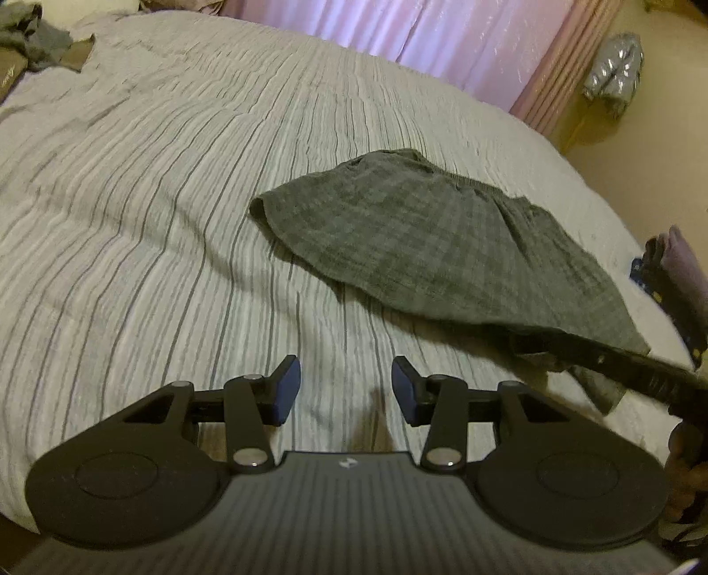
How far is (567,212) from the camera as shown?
64.3 centimetres

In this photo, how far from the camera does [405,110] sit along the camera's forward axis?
2.140ft

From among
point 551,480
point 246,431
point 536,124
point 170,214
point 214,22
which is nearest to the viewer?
point 551,480

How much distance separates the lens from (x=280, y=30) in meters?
0.970

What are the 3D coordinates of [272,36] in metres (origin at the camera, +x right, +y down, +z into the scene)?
(-0.248, -0.811, 0.820)

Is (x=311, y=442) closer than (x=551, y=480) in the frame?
No

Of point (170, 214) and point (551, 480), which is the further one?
point (170, 214)

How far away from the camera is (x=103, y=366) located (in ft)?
0.417

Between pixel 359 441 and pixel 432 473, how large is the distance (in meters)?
0.105

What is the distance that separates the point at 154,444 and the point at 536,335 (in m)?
0.237

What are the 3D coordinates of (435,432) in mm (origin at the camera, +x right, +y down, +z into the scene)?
(20, 34, 71)

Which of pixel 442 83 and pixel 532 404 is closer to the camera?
pixel 532 404

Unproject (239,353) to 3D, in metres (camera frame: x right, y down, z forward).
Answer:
(-0.057, 0.034, 0.164)

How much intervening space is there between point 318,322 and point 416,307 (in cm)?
7.1

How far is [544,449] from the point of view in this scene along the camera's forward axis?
0.057m

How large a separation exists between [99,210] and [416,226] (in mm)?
262

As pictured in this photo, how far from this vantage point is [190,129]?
0.280 meters

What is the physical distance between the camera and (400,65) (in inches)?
44.74

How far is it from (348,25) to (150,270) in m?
1.888

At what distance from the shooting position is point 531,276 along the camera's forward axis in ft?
1.032

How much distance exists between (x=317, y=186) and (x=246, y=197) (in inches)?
2.74

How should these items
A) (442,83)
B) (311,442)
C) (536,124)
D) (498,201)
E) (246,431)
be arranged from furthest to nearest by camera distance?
(536,124) → (442,83) → (498,201) → (311,442) → (246,431)

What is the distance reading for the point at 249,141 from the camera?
0.303 m
